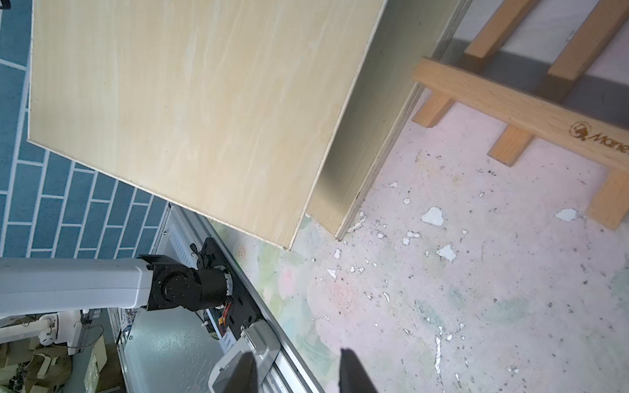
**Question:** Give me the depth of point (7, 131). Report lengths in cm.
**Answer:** Approx. 44.5 cm.

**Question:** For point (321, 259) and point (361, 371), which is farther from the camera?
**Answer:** Point (321, 259).

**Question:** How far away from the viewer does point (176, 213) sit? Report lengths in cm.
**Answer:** Approx. 67.8 cm.

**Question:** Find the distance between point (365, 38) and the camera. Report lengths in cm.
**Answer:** Approx. 21.9 cm.

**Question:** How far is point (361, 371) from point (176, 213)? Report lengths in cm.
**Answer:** Approx. 68.7 cm.

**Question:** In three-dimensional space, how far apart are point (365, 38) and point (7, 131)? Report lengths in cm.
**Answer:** Approx. 59.5 cm.

